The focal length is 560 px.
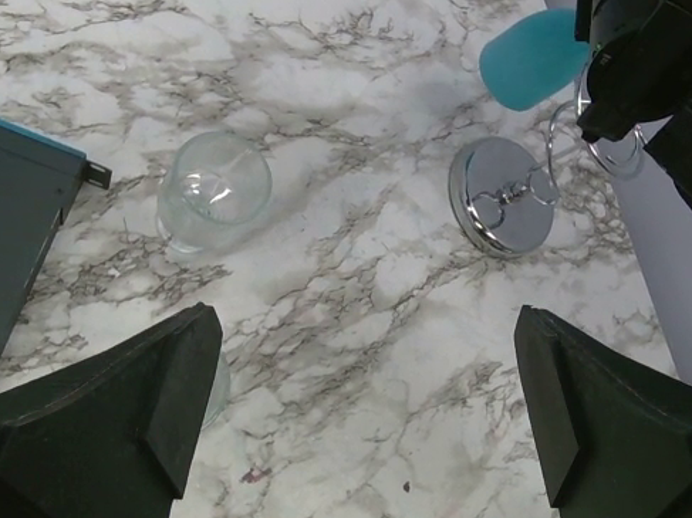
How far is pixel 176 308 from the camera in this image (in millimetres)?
468

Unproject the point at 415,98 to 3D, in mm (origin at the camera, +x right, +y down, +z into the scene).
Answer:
(80, -183, 630)

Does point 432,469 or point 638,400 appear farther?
point 432,469

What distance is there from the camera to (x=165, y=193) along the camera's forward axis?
40.2cm

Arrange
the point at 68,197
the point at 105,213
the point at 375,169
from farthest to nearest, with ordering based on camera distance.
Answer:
the point at 375,169 > the point at 105,213 > the point at 68,197

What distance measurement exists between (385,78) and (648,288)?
47.6 centimetres

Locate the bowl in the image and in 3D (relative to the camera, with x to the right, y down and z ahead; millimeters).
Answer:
(529, 58), at (168, -184, 496)

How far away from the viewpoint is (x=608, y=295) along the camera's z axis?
0.70m

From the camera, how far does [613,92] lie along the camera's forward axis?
0.930 ft

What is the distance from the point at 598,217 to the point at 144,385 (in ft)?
2.40

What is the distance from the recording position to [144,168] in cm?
48.1

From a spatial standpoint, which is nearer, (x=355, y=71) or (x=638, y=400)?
(x=638, y=400)

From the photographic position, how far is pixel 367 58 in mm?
612

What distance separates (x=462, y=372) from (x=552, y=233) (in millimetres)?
229

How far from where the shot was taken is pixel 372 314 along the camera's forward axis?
545 millimetres

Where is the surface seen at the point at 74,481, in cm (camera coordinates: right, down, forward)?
(-4.0, 3.3, 8.5)

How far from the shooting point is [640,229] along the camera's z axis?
29.65 inches

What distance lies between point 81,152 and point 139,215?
7.1cm
